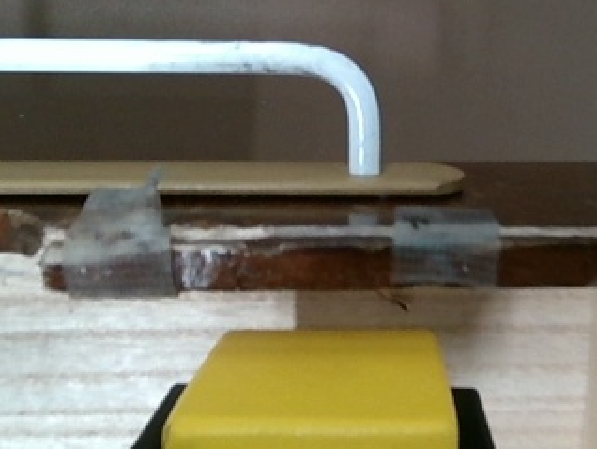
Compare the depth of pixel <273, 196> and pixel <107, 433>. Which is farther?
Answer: pixel <107, 433>
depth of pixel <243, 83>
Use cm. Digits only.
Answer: 30.5
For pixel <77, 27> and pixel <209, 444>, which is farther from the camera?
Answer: pixel <77, 27>
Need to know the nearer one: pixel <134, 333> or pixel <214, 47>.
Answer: pixel <214, 47>
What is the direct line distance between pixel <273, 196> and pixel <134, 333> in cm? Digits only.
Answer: 7.9
